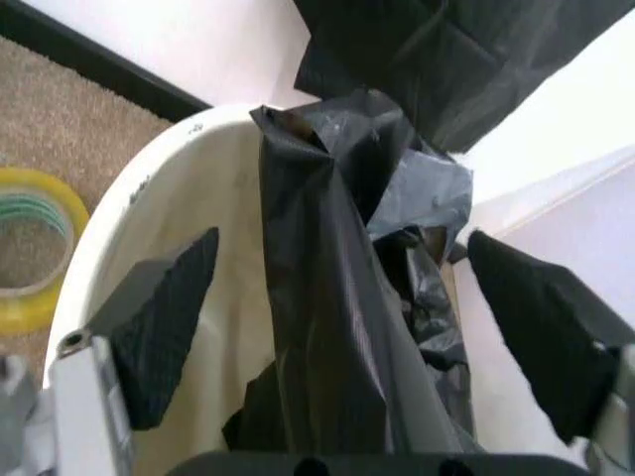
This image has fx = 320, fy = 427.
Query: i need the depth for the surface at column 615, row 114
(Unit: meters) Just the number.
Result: 0.416
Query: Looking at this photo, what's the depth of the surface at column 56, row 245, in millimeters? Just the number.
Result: 371
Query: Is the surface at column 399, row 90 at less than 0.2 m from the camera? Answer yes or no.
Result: no
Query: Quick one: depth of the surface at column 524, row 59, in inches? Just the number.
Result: 13.6
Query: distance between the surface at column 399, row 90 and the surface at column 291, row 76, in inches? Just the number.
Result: 6.3
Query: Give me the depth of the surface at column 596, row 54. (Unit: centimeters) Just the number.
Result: 36.1
